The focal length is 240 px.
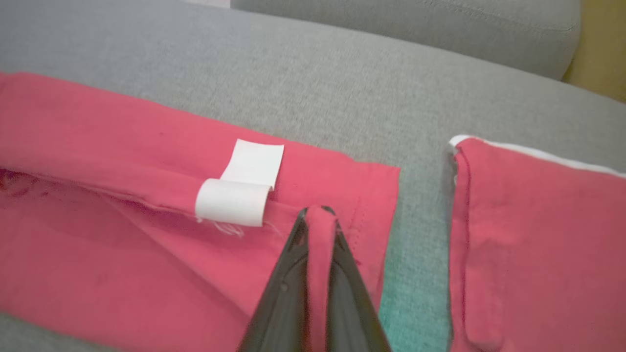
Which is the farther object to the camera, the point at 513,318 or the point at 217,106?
the point at 217,106

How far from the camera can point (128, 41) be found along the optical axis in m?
0.206

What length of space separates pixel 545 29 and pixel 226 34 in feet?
1.327

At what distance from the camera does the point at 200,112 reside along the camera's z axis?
6.51 inches

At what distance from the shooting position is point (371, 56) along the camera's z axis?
0.207m

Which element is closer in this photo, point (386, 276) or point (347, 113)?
point (386, 276)

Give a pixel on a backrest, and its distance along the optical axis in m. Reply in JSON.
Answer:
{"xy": [415, 24], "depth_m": 0.331}

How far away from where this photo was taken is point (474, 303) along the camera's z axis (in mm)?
110

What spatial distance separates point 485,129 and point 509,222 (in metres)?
0.086

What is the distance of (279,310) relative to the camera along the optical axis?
0.199 feet

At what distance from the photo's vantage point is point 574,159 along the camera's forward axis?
16.3 cm

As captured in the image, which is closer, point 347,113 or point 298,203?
point 298,203

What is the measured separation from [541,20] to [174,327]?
505 mm

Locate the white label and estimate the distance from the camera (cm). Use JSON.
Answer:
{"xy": [240, 188], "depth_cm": 10.8}

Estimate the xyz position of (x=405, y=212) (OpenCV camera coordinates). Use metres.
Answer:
(0.053, 0.010, 0.138)

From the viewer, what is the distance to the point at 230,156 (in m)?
0.140

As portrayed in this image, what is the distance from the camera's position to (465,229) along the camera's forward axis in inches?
4.86

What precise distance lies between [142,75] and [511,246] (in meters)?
0.265

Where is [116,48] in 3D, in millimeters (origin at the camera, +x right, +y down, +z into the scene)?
(-171, -128, 201)
